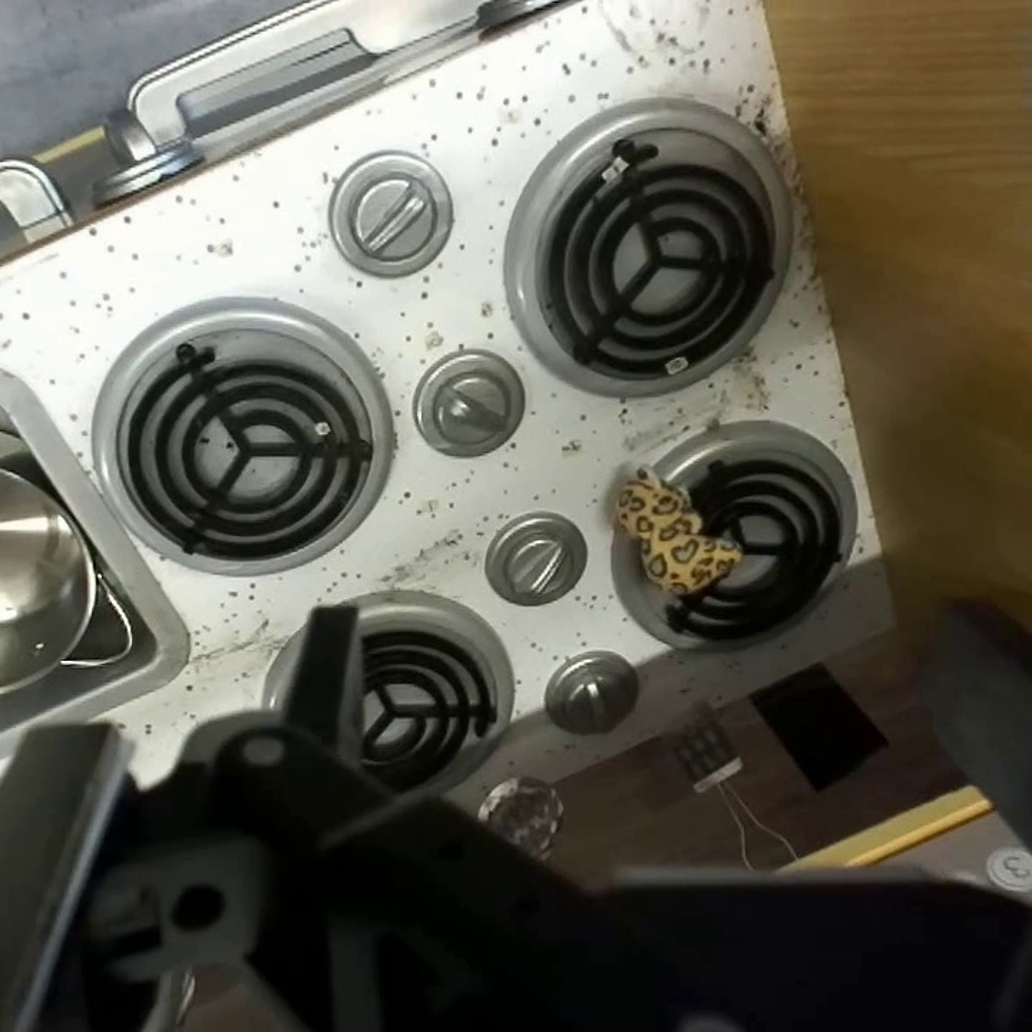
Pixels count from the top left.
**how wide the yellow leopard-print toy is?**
3.5 cm

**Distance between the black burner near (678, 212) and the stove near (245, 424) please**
21.4 cm

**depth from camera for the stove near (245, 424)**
47.3 cm

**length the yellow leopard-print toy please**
6.1 cm

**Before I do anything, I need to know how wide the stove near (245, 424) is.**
13.1 cm

